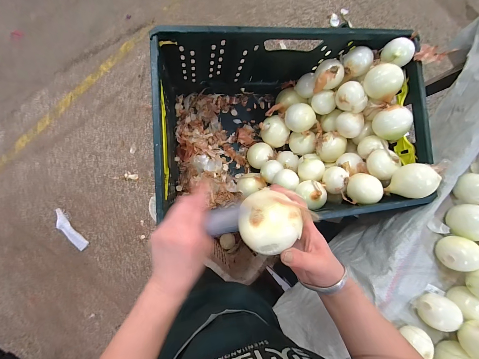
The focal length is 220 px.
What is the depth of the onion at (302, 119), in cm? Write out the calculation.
Edge pixels: (284, 118), (316, 118)
True size: about 9.5 cm
Apparent size = 316 - 284 = 32 px
Depth = focal length * true size / apparent size = 220 * 9.5 / 32 = 65.3 cm
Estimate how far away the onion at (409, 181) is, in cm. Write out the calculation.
Edge pixels: (390, 181), (441, 181)
True size: about 11.0 cm
Apparent size = 441 - 390 = 51 px
Depth = focal length * true size / apparent size = 220 * 11.0 / 51 = 47.5 cm
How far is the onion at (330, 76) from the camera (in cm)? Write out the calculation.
Edge pixels: (328, 59), (328, 90)
True size: about 8.0 cm
Apparent size = 90 - 59 = 31 px
Depth = focal length * true size / apparent size = 220 * 8.0 / 31 = 56.8 cm
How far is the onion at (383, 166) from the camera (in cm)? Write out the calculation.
Edge pixels: (369, 154), (393, 173)
True size: about 7.4 cm
Apparent size = sqrt((393 - 369)^2 + (173 - 154)^2) = 31 px
Depth = focal length * true size / apparent size = 220 * 7.4 / 31 = 52.5 cm
